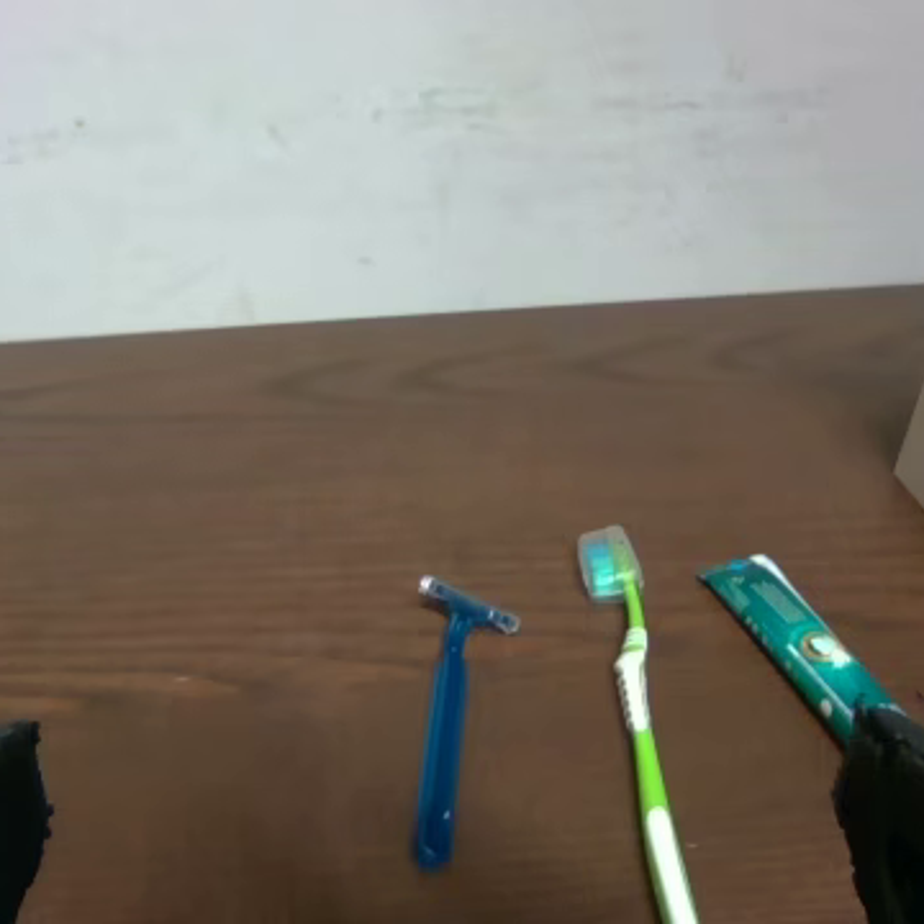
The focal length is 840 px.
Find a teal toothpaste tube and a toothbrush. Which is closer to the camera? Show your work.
Teal toothpaste tube: pixel (838, 689), depth ≈ 29.5 cm
Toothbrush: pixel (609, 565), depth ≈ 35.9 cm
Compare the depths: 29.5 < 35.9
Closer to the camera: teal toothpaste tube
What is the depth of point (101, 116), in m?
0.521
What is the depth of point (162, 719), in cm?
31.1
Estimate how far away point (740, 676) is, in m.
0.322
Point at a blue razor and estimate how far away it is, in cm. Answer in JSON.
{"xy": [473, 614], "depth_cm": 34.9}
